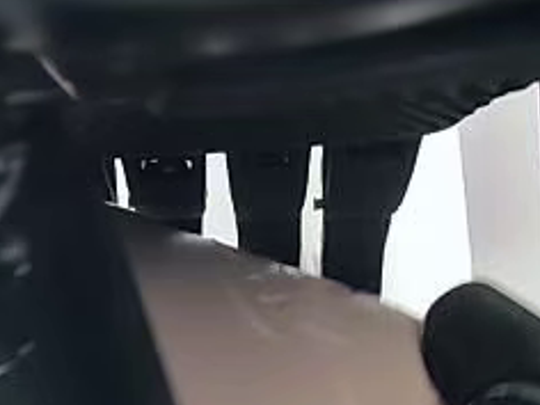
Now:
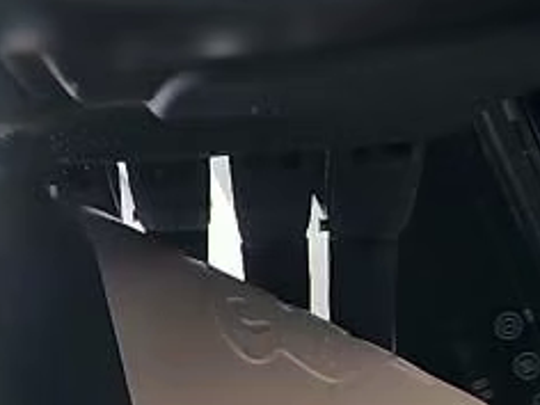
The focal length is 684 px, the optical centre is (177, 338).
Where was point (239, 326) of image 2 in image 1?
moved
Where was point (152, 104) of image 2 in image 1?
on the gripper
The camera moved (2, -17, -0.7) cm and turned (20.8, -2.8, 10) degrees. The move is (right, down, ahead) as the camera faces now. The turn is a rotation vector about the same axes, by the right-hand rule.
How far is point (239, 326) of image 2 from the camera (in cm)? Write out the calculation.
Same point in image 1: it moved, so can't triangulate
Depth by eye ≈ 10.3 cm
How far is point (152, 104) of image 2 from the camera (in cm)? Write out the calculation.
Same point in image 1: it moves with the camera, so can't triangulate
Depth by eye ≈ 5.4 cm
